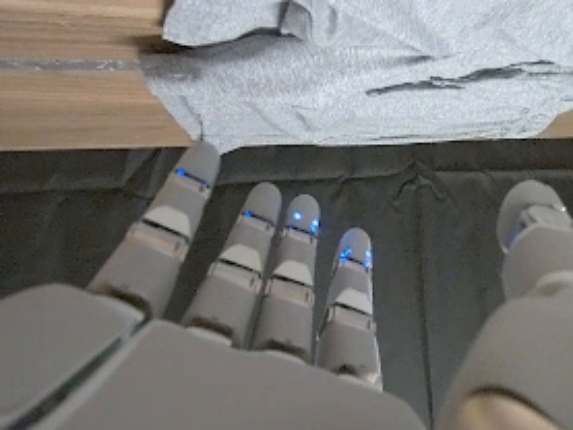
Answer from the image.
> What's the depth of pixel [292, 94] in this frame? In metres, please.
0.347 m.
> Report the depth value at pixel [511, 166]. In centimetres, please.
73.0 cm.
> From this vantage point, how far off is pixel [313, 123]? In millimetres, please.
503 mm.
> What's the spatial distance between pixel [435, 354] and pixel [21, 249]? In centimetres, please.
57.2 cm.
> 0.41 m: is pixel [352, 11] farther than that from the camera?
No.
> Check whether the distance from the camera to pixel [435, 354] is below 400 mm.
No.
